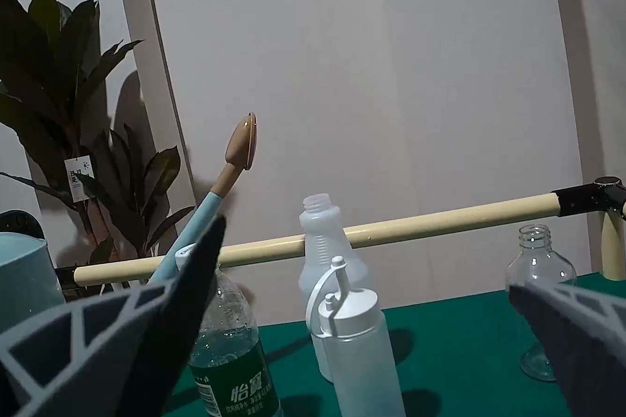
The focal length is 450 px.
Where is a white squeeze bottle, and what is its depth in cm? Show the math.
Pixel: (351, 317)
Opposite edges: (328, 361), (391, 345)
Span in the image = √((391 − 328)² + (361 − 345)²) = 65 px
True span ≈ 4.9 cm
Distance = focal length × true span ÷ span in the image = 450 × 4.9 ÷ 65 = 33.9 cm
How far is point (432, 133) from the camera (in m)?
1.374
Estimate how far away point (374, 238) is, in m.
0.544
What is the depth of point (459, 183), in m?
1.392
